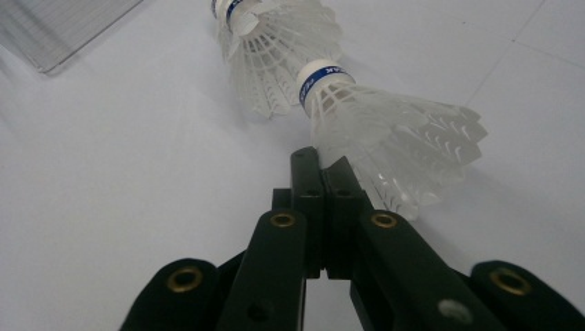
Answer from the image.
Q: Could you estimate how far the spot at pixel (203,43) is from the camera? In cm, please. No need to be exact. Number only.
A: 21
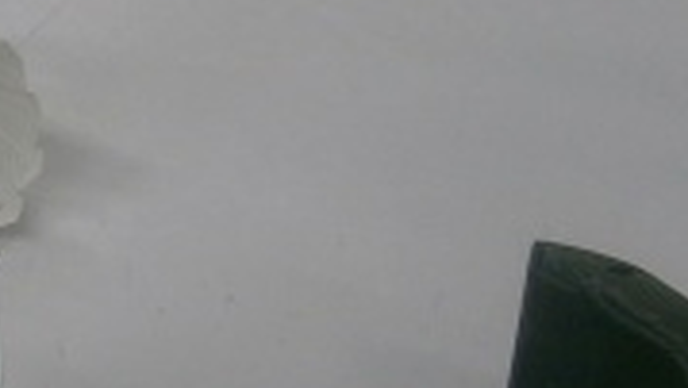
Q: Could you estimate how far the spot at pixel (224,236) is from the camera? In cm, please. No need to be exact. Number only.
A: 18
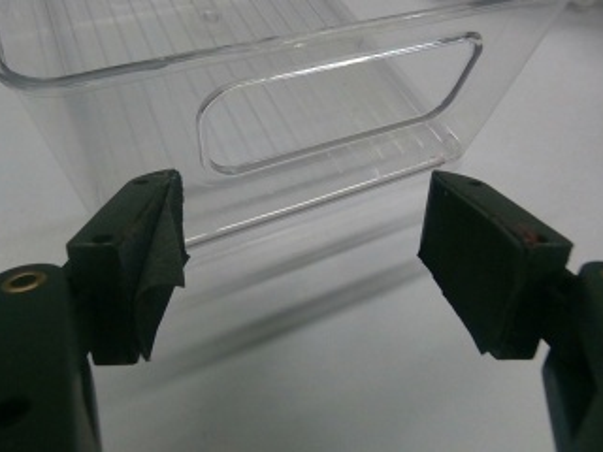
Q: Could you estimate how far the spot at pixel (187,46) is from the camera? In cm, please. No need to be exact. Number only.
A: 20
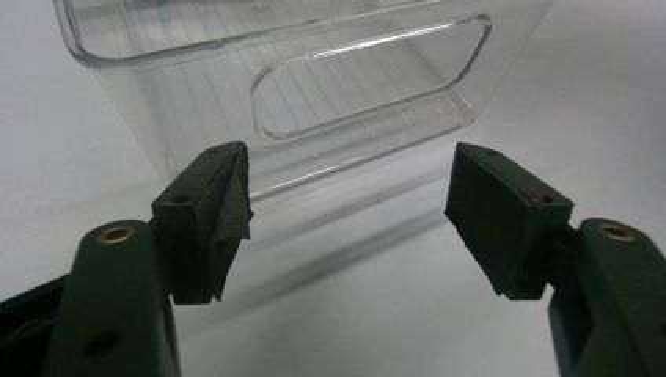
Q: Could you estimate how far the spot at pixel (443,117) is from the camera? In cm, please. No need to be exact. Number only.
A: 18
